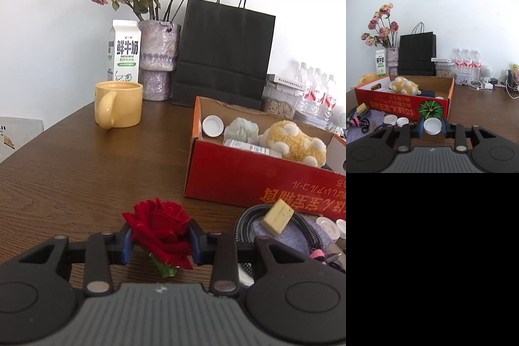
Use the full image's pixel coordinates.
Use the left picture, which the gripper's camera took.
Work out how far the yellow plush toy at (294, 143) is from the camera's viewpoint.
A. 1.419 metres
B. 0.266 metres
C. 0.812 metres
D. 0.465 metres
B
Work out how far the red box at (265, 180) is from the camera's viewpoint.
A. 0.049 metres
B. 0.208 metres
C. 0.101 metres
B
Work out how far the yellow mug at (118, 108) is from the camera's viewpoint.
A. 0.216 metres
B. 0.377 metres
B
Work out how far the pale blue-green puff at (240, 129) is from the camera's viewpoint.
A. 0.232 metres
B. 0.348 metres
B
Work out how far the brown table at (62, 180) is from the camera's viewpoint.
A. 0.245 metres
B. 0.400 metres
A
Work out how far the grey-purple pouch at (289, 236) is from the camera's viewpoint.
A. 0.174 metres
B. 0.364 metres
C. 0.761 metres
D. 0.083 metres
A
